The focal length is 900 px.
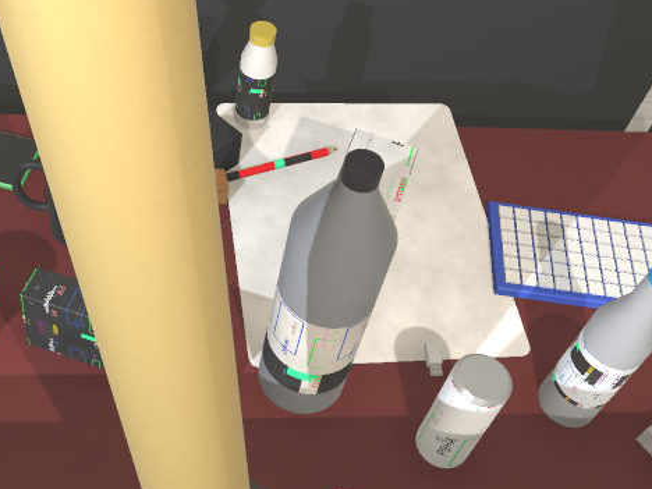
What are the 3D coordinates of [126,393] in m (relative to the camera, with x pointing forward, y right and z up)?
(0.451, -0.102, -0.076)

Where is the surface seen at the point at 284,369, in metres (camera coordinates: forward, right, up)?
(0.833, -0.039, -0.117)

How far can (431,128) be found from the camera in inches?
46.11

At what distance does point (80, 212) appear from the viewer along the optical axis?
1.157ft

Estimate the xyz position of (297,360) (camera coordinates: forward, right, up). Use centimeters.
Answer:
(81.1, -2.6, -10.5)

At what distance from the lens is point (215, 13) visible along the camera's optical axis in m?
1.376

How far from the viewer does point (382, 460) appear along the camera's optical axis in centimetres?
86.9

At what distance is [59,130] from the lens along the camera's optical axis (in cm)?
32.2

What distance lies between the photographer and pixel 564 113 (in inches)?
64.93

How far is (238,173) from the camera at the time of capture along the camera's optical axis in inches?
41.53

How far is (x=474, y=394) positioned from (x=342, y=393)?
0.569 ft

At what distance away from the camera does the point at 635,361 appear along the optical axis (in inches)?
32.76

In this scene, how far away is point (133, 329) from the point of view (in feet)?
1.326
